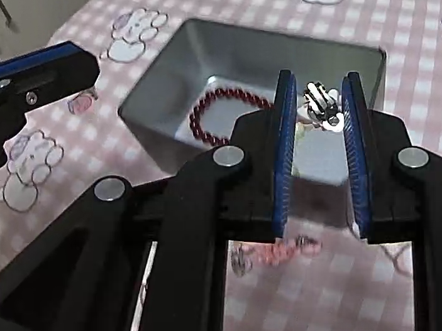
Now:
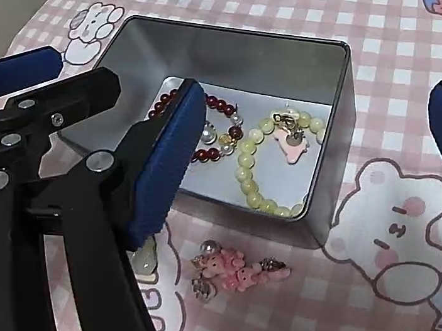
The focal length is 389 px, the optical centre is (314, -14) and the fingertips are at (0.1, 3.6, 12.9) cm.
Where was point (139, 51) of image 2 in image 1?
[192, 51]
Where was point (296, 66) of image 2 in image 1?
[336, 69]
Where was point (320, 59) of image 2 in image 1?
[358, 63]
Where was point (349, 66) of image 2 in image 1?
[385, 67]
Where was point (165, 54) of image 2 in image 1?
[212, 56]
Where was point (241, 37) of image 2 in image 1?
[287, 42]
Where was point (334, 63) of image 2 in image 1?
[371, 68]
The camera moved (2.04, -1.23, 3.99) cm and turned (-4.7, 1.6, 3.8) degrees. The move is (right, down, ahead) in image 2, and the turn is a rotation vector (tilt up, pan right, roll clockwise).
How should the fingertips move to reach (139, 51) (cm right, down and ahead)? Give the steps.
Same point in image 1: (192, 51)
Lens distortion: too large to triangulate
Estimated depth ~ 24.1 cm
Right of the camera ~ -11.8 cm
Down from the camera ~ 4.4 cm
Offset = (right, down, depth) - fingertips = (-11.8, 4.4, 24.1) - (0.1, 3.6, 12.9) = (-11.9, 0.8, 11.2) cm
Would the fingertips close on that exact spot? no
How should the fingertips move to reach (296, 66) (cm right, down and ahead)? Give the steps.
Same point in image 1: (336, 69)
Lens distortion: small
Without the rotation = (336, 69) rotated by (4.7, -1.6, -3.8) degrees = (329, 35)
Disparity in x = 329 - 296 = 33 px
Pixels from centre = 329 - 314 = 15 px
Depth = (focal length * move right - pixels from centre * move ahead) / disparity = (389 * 2.04 - 15 * 3.99) / 33 = (793.56 - 59.85) / 33 = 733.71 / 33 = 22.2 cm
Right of the camera = (x - centre x) * depth / focal length = (296 - 314) * 22.2 / 389 = -1.0 cm
Down from the camera = (y - centre y) * depth / focal length = (66 - (-14)) * 22.2 / 389 = 4.6 cm
Offset = (right, down, depth) - fingertips = (-1.0, 4.6, 22.2) - (0.1, 3.6, 12.9) = (-1.1, 1.0, 9.3) cm
Would the fingertips close on that exact spot? no
